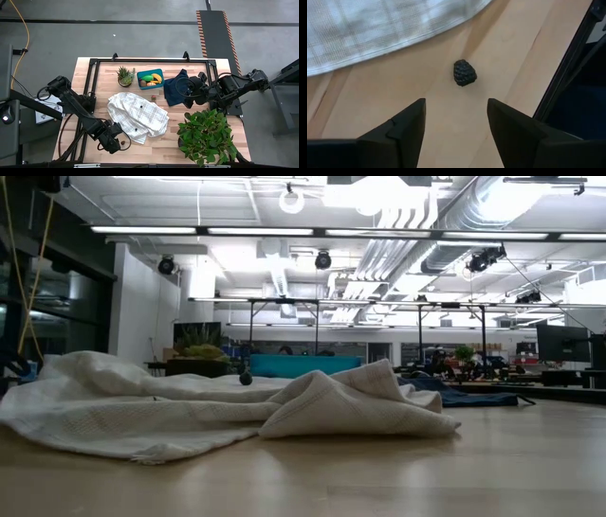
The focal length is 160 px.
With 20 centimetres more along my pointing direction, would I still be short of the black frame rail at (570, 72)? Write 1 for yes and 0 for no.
0
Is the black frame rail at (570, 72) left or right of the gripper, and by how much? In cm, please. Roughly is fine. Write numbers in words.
right sixteen centimetres
